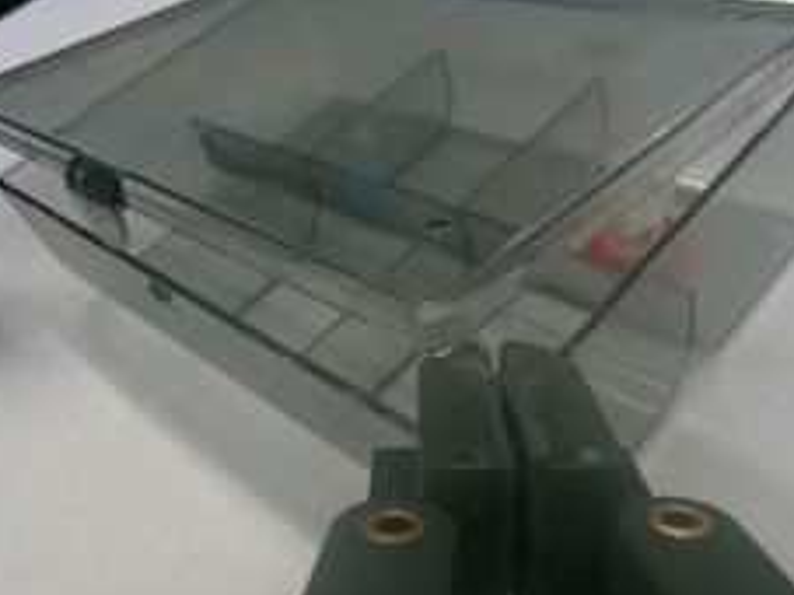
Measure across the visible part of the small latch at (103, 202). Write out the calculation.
True size ≈ 2.1 cm
Endpoints: (80, 156), (124, 244)
Size in pixels = sqrt((124 - 80)^2 + (244 - 156)^2) = 98 px
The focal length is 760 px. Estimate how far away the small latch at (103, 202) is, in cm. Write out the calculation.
Distance = focal length * true size / size in pixels = 760 * 2.1 / 98 = 16.3 cm
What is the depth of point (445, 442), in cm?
8.3
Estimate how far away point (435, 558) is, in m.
0.069
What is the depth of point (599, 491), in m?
0.077
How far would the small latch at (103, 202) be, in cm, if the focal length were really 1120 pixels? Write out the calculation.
Distance = focal length * true size / size in pixels = 1120 * 2.1 / 98 = 24.0 cm
